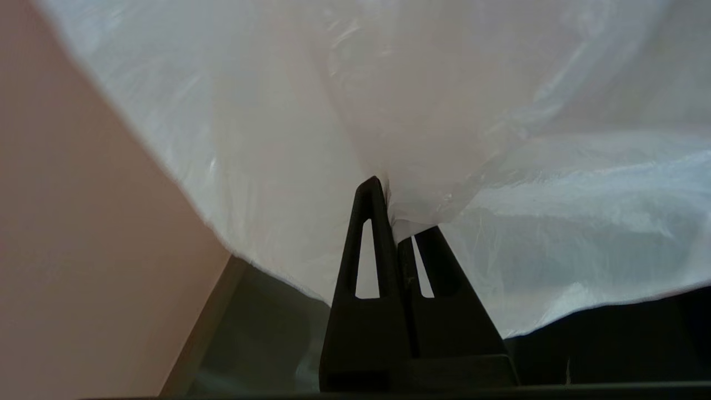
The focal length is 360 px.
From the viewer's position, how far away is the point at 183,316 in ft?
1.085

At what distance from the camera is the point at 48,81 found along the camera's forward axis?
0.236m

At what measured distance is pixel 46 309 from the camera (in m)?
0.238

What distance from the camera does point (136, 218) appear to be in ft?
0.956

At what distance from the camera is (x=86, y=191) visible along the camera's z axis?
0.258 metres

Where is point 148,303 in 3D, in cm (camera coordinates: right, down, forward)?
(-17.1, 8.3, 30.0)

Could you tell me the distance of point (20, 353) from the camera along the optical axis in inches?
8.88

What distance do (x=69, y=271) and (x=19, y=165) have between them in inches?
2.98

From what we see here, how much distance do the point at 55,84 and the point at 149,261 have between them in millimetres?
144

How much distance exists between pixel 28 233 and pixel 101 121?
90mm

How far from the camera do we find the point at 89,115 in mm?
259

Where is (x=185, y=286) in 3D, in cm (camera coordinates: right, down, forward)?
(-15.5, 7.6, 33.3)

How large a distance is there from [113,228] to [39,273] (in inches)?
2.08

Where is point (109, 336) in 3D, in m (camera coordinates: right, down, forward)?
(-0.185, 0.101, 0.273)

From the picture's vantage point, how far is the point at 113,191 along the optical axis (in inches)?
10.79

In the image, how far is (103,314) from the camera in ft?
0.881

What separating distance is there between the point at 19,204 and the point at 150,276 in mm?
105
